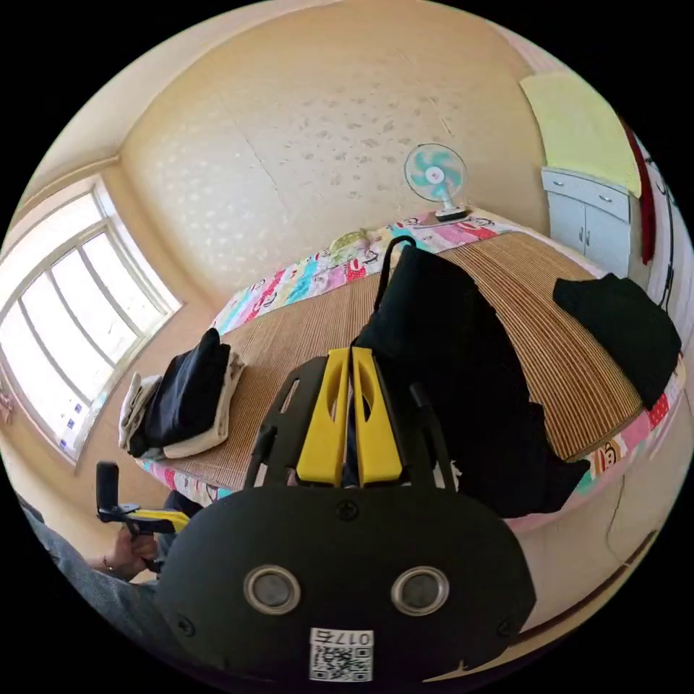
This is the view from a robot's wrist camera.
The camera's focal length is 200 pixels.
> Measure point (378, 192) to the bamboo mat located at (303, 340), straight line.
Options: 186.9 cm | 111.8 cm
111.8 cm
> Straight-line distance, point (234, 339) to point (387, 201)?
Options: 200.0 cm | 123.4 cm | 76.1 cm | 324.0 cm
123.4 cm
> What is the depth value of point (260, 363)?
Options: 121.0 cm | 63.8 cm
63.8 cm
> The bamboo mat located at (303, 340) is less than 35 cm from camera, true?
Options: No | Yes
No
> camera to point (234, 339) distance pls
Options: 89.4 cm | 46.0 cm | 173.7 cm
89.4 cm
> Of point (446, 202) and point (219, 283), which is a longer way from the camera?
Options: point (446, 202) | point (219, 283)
point (219, 283)
